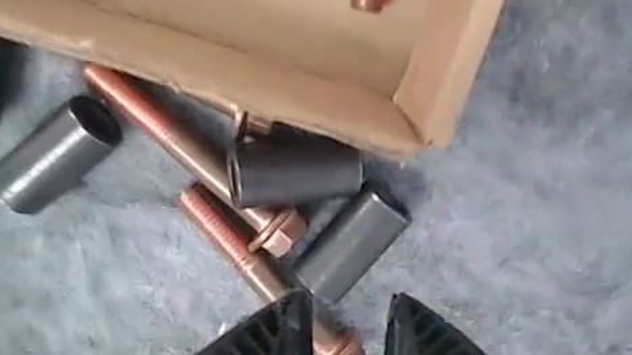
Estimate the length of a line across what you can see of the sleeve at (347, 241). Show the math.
True span ≈ 1.7 cm
Edges: (329, 225), (372, 264)
Apparent span = √((372 - 329)² + (264 - 225)²) = 58 px
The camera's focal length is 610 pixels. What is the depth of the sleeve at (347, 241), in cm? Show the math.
Distance from the camera = focal length · true span / apparent span = 610 · 1.7 / 58 = 17.9 cm
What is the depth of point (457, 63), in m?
0.129
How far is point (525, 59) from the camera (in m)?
0.172
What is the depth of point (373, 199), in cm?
17.1
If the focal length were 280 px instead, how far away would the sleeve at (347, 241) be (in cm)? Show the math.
Distance from the camera = focal length · true span / apparent span = 280 · 1.7 / 58 = 8.2 cm
